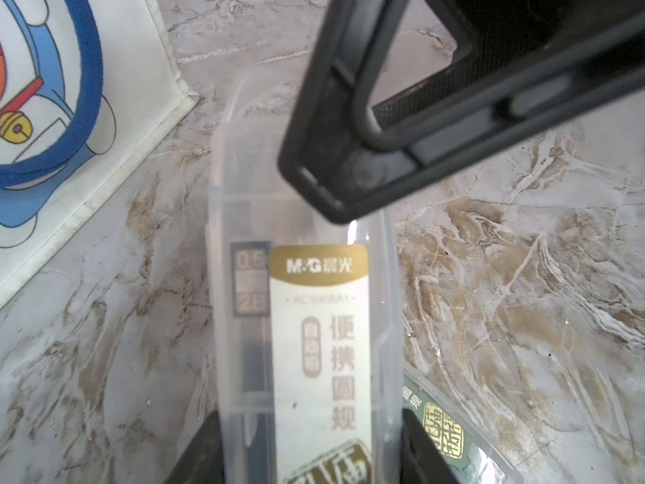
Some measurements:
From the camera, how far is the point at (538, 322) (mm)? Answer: Its depth is about 235mm.
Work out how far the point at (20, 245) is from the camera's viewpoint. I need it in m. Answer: That's 0.249m.
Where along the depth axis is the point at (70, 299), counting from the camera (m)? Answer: 0.247m, roughly.
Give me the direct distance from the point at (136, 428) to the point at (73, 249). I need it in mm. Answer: About 145mm.
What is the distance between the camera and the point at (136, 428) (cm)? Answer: It's about 20.6cm away.
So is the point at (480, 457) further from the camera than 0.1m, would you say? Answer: yes
